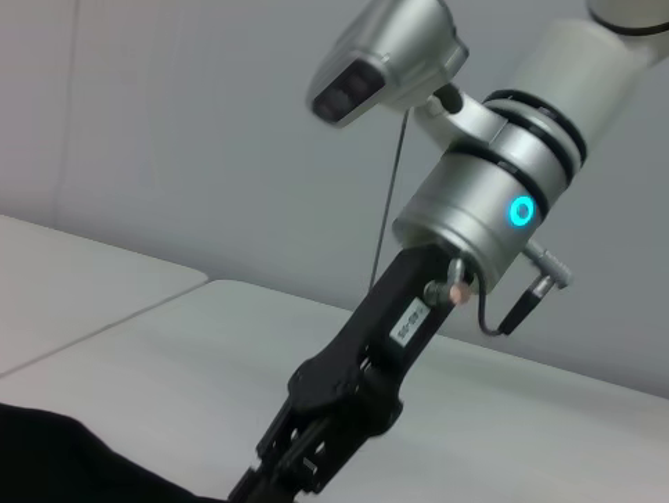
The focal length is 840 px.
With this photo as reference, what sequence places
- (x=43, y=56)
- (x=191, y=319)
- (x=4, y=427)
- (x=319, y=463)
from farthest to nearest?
(x=43, y=56) > (x=191, y=319) > (x=4, y=427) > (x=319, y=463)

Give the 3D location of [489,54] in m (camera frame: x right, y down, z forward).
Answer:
(0.143, -0.181, 0.787)

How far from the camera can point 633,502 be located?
0.574 meters

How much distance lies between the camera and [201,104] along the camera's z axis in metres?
0.877

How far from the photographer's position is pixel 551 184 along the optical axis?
44.6 centimetres

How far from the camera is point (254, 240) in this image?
35.18 inches

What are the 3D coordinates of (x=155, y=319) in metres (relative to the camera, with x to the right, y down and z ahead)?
(-0.156, 0.059, 0.731)

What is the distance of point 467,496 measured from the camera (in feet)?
1.755

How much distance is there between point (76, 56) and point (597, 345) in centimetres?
61.2

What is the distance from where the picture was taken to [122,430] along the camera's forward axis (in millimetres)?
527

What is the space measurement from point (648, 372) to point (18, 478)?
590 mm

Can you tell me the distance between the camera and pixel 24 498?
425 mm

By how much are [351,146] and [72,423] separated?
43.8 cm

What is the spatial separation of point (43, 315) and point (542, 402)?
423 millimetres

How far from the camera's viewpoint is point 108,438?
0.514 metres

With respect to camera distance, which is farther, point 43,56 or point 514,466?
point 43,56

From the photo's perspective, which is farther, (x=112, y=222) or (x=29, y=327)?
(x=112, y=222)

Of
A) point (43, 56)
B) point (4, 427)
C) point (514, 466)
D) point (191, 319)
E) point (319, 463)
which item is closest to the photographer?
point (319, 463)

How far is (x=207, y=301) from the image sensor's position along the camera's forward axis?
805mm

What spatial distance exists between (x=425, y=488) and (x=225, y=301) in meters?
0.341

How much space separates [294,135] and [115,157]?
0.684 ft

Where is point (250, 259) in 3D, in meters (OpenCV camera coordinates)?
(-0.091, 0.009, 0.900)
